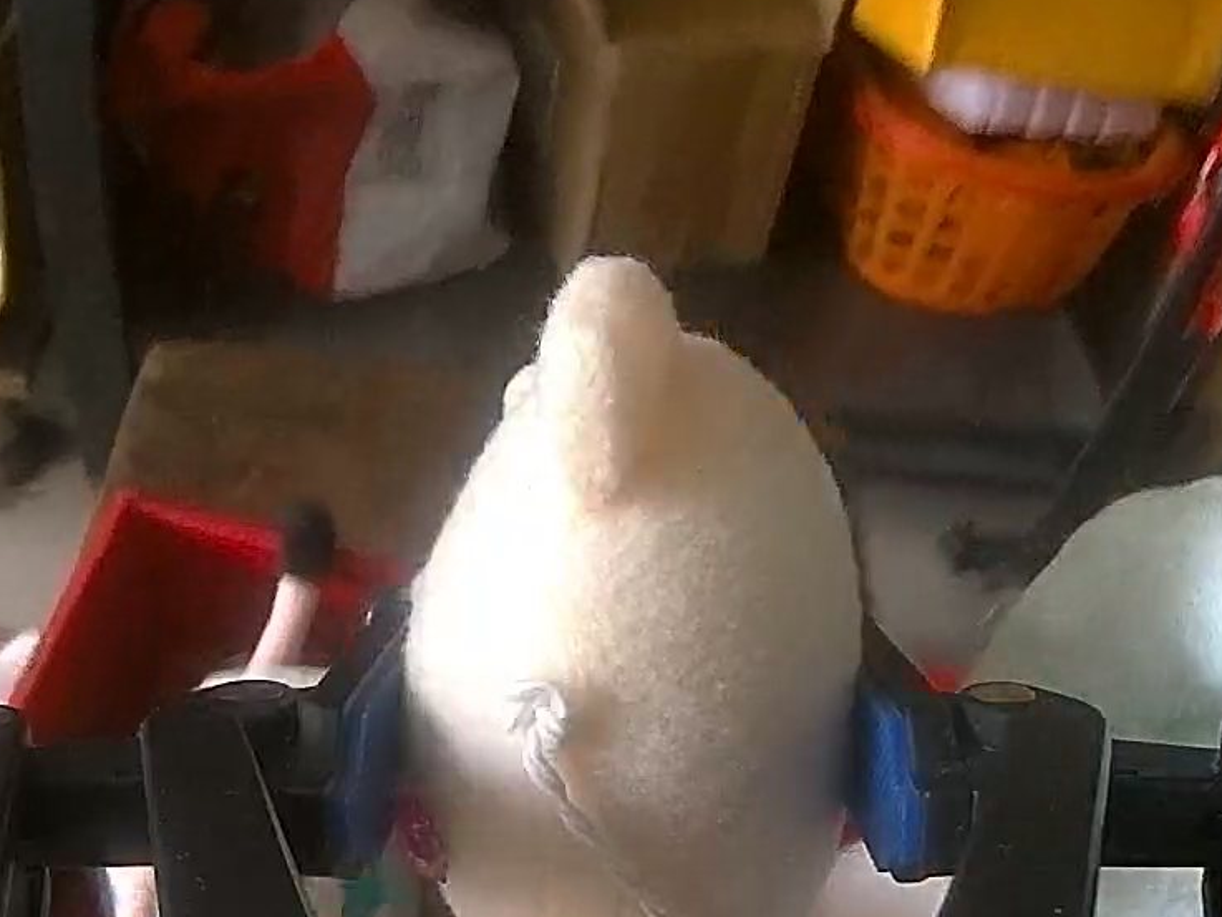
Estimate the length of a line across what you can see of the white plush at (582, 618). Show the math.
True size ≈ 4.2 cm
Opposite edges: (411, 615), (860, 624)
Apparent size = √((860 − 411)² + (624 − 615)²) = 449 px
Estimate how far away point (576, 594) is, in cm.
10.6
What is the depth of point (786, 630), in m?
0.109
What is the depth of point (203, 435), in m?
0.423
